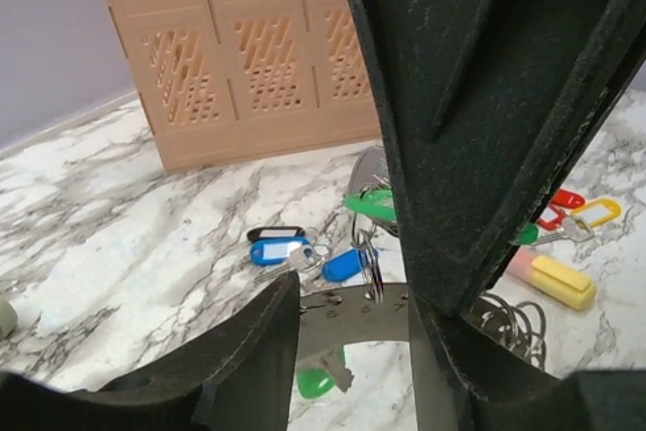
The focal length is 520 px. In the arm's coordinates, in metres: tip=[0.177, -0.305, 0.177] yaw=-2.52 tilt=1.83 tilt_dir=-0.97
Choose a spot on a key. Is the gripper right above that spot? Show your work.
Key: pixel (303, 259)
Where the gripper would land: (353, 286)
Gap right in the image ≈ -0.059 m
Gap up in the image ≈ 0.202 m
Image right, in the arm's axes = (cos(yaw), sin(yaw)) = (cos(-2.52), sin(-2.52)) = (-0.813, -0.582)
Image up, in the arm's axes = (-sin(yaw), cos(yaw)) = (0.582, -0.813)
Move = gap right × image right + gap up × image up = -0.059 × (-0.813, -0.582) + 0.202 × (0.582, -0.813) = (0.166, -0.130) m
Target = tip + move = (0.177, -0.305) + (0.166, -0.130) = (0.343, -0.435) m
Length of the move = √(0.166² + (-0.130)²) = 0.211 m
Lined up (within 0.02 m)? 0.211 ≥ 0.02, so no
